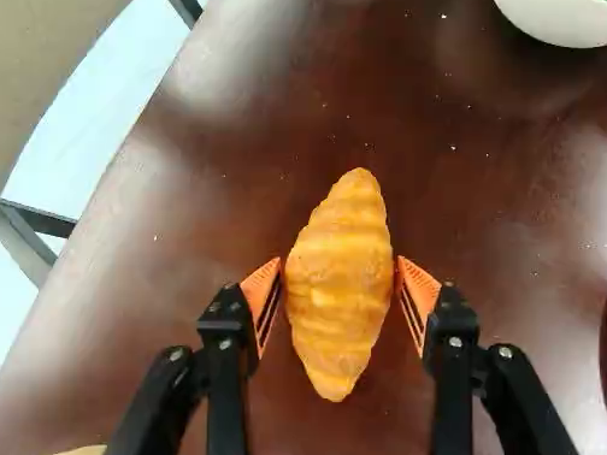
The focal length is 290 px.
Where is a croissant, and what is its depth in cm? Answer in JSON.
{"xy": [340, 273], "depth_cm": 16.0}
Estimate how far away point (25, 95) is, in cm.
39.9
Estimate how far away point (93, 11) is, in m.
0.427
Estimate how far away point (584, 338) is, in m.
0.191
